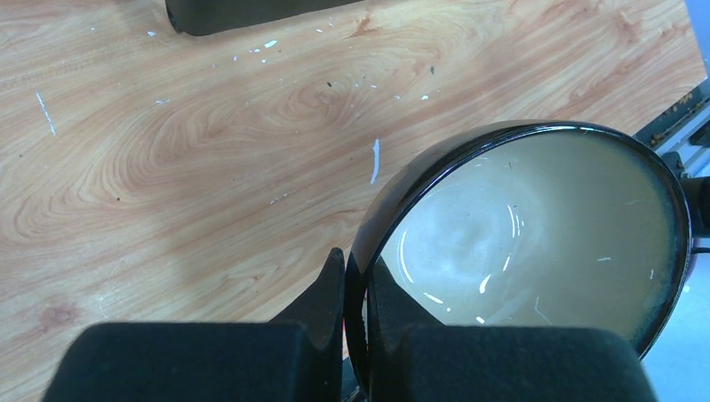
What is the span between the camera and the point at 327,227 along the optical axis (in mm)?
267

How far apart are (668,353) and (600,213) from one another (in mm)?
445

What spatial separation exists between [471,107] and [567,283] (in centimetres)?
20.8

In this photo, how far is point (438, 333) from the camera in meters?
0.03

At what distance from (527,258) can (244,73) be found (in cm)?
19.8

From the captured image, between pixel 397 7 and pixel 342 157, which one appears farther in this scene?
pixel 397 7

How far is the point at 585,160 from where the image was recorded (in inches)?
5.15

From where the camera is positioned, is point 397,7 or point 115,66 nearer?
point 115,66

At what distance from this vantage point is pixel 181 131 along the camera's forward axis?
230 mm

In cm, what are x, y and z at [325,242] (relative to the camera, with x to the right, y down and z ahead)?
(-2.0, 2.8, 26.5)

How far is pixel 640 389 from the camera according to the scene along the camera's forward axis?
0.03 metres

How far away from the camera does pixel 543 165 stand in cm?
14.3

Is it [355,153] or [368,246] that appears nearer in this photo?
[368,246]

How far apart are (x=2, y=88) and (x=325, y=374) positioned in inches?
9.39

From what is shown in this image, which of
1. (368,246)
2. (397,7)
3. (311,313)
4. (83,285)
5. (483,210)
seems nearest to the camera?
(311,313)

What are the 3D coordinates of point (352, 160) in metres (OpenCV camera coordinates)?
(-0.002, -0.029, 0.279)

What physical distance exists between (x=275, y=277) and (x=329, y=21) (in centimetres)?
18.3

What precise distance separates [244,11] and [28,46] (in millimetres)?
111

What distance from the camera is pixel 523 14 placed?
37.3cm

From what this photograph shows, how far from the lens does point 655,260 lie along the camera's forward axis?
0.14 metres

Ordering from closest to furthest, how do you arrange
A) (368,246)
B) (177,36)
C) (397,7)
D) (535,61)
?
1. (368,246)
2. (177,36)
3. (397,7)
4. (535,61)

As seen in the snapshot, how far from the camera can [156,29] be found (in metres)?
0.23

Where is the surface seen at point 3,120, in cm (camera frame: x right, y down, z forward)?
(-17.5, -4.0, 19.4)
